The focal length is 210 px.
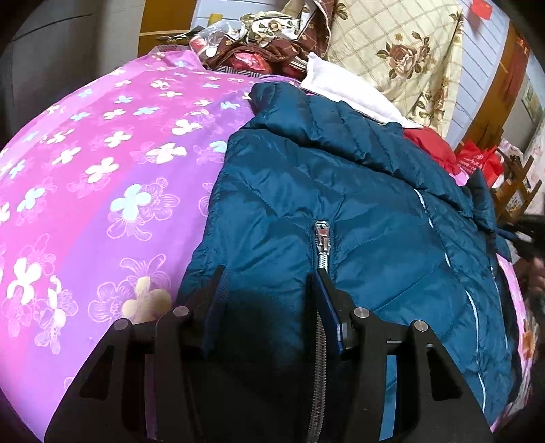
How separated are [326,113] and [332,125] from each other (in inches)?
1.13

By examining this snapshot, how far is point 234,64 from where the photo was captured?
578 mm

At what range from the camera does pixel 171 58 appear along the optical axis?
479 mm

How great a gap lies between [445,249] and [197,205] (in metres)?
0.28

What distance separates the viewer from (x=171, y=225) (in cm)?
13.9

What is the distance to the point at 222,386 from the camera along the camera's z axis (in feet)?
0.25

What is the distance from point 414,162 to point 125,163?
39.2 centimetres

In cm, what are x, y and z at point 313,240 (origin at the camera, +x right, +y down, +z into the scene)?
(3.0, 1.2, 13.9)

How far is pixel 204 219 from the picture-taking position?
15.0cm

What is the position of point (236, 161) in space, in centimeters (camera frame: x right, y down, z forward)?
(-2.6, -4.8, 15.7)

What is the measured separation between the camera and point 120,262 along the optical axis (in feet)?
0.36

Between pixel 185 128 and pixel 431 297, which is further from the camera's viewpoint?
pixel 185 128

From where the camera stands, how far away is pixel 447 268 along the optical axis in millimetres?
154

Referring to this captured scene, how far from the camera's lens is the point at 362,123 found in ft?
0.90

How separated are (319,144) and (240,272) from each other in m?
0.17

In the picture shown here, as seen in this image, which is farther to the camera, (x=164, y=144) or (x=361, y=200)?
(x=164, y=144)

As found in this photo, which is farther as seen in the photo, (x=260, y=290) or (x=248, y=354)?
(x=260, y=290)

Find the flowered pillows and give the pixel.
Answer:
[392,55]

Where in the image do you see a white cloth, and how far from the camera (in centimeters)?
(344, 92), 50.8 centimeters
